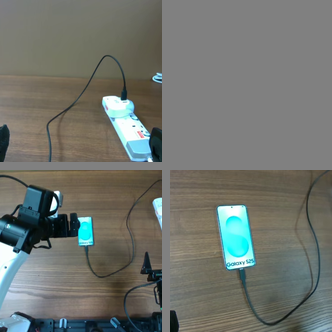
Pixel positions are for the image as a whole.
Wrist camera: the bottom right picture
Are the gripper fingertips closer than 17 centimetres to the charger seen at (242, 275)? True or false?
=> false
